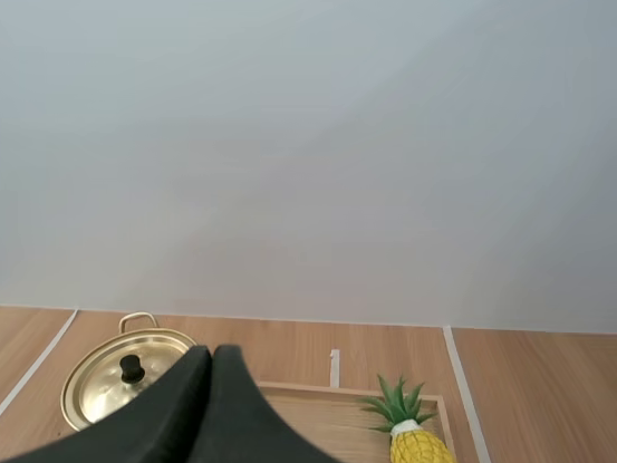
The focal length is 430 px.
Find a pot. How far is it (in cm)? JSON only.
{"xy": [127, 383], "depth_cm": 50.3}
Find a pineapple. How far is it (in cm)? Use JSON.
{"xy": [422, 461], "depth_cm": 40.8}
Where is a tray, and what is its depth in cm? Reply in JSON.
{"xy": [339, 417], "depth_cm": 52.1}
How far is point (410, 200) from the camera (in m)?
0.551
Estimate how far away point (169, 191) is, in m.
0.604
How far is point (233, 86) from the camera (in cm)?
51.0
